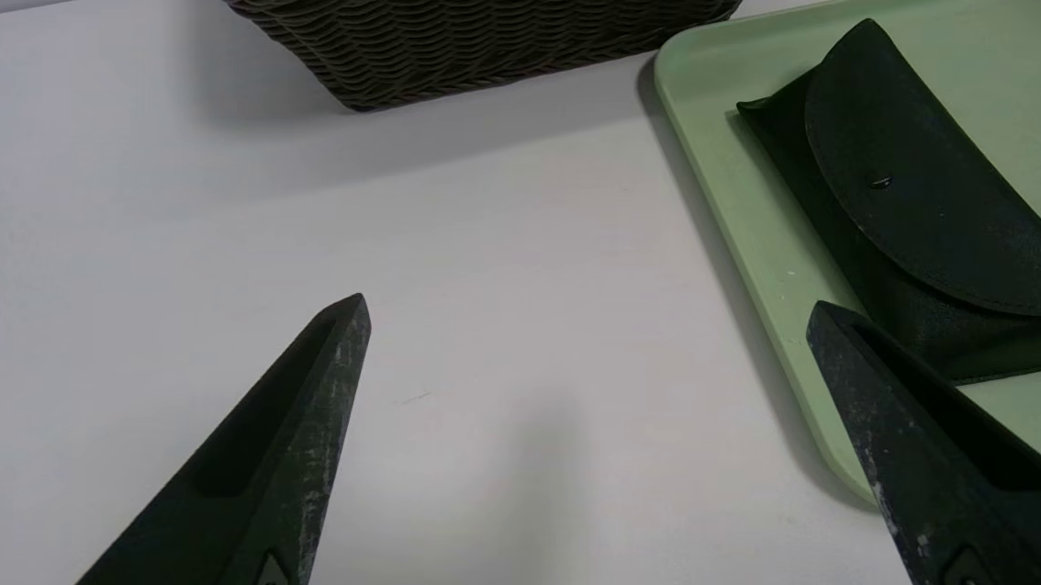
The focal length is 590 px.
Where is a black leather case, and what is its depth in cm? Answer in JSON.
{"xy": [976, 287], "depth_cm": 21.7}
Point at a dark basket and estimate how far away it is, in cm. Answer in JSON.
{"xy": [397, 51], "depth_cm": 28.5}
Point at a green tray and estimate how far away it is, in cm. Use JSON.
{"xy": [1021, 61], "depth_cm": 31.4}
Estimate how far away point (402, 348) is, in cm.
25.8
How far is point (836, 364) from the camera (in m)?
0.110
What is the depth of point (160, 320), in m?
0.273
